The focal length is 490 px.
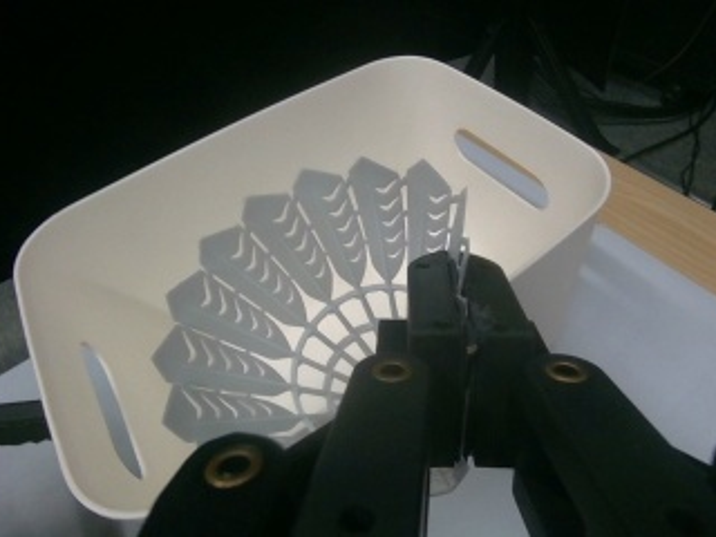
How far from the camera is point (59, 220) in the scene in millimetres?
264

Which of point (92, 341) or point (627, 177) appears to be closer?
point (92, 341)

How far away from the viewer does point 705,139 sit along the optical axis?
128.9 cm

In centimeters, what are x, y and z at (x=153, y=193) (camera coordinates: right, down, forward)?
(-11.5, -4.3, 28.7)

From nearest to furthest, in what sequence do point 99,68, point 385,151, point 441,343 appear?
point 441,343
point 385,151
point 99,68

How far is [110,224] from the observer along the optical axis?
0.282m

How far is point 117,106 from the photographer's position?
1.105 metres

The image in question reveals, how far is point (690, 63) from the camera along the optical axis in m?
1.212

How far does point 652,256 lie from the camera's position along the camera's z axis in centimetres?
35.5

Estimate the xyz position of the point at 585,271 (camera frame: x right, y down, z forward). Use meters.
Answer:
(0.174, 0.003, 0.358)

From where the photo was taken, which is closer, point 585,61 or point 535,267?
point 535,267

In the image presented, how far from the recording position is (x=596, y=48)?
1.262 meters

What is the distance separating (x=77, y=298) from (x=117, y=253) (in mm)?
33

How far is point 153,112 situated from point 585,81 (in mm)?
1151

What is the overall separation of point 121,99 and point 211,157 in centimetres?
96.1

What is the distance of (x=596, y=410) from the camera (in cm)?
6.0

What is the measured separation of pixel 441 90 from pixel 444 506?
254mm

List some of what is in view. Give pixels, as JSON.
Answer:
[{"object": "skirt", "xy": [298, 303]}]
